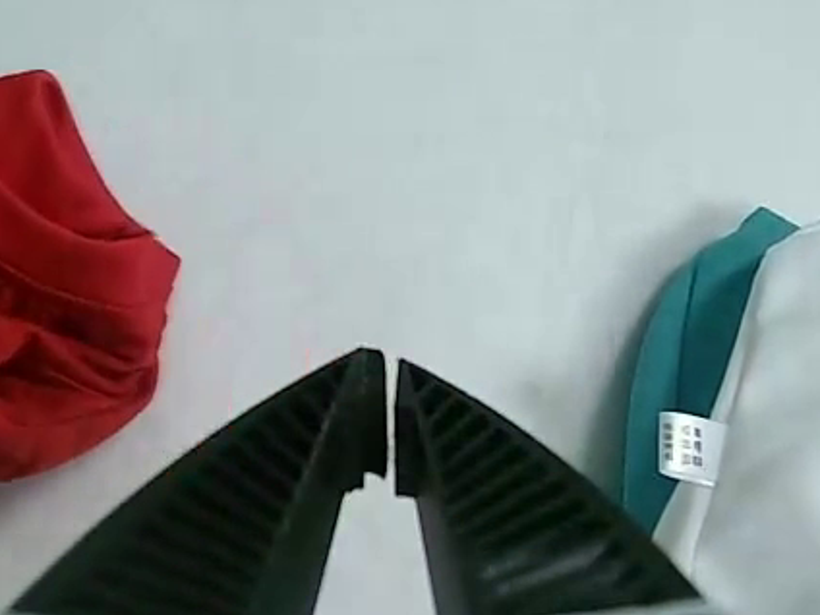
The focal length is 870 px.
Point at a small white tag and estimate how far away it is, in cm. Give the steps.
Position in the image: (691, 439)
Opposite edges: (681, 479), (694, 416)
Size in pixels = √((694 − 681)² + (479 − 416)²) = 64 px
True size ≈ 1.4 cm
Depth = focal length × true size / size in pixels = 870 × 1.4 / 64 = 19.0 cm
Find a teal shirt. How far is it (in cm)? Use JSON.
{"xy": [699, 308], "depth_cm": 23.8}
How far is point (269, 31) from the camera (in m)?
0.261
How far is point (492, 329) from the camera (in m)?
0.240
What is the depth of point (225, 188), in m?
0.238
